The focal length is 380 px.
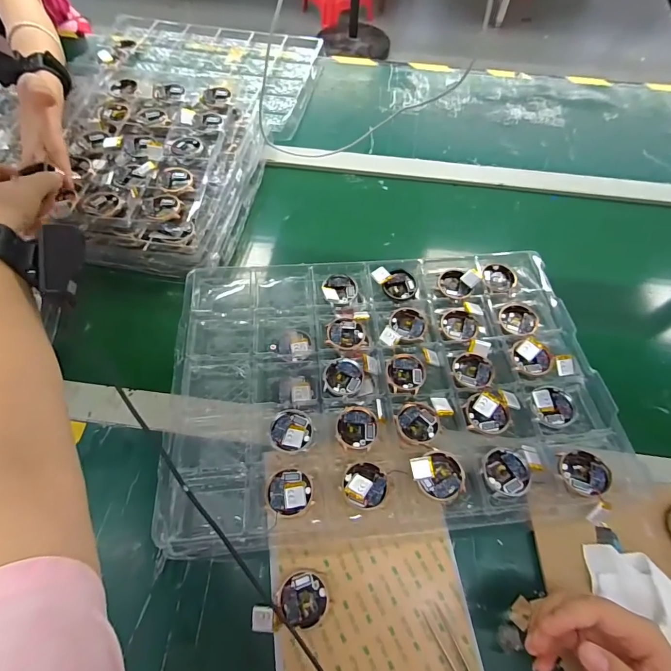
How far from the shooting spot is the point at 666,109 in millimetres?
711

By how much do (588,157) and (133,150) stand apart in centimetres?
70.7

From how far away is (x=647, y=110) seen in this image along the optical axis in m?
0.707

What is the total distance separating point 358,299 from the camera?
483mm

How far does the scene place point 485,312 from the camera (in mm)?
466

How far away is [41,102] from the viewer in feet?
1.319

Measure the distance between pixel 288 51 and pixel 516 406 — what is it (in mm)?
785

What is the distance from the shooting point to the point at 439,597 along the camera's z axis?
0.340 m

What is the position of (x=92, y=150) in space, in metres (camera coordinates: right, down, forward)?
(-0.330, -0.251, 0.515)

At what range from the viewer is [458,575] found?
0.348 metres

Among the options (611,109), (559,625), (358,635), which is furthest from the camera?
(611,109)

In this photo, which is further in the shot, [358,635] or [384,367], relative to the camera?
[384,367]

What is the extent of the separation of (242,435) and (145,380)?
208 millimetres

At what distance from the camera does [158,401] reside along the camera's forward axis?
416 millimetres

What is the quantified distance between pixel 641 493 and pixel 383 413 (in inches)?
9.50

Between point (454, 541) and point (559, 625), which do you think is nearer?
point (559, 625)

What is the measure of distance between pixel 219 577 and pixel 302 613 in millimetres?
81

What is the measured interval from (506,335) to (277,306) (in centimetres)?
27.6

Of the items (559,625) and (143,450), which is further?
(143,450)

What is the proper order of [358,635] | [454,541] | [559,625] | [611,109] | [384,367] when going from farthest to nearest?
1. [611,109]
2. [384,367]
3. [454,541]
4. [358,635]
5. [559,625]

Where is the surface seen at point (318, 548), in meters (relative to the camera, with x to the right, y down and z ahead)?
(-0.016, 0.200, 0.357)

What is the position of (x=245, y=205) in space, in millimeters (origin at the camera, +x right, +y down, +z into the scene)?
(-129, -188, 549)

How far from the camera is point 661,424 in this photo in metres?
0.435
